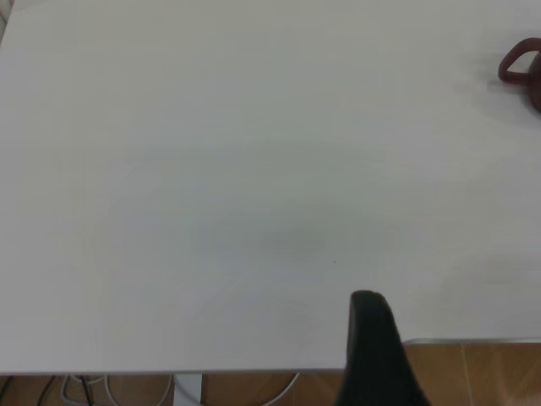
camera range to pixel x=163, y=97: 59.3 centimetres
depth to pixel x=281, y=217: 52.4 centimetres
true distance pixel x=136, y=134 to pixel x=281, y=217: 18.8 centimetres
measured depth of pixel x=204, y=221: 52.4 centimetres
range offset pixel x=243, y=105 behind pixel x=90, y=298: 9.6 centimetres
depth to pixel x=136, y=134: 57.1 centimetres
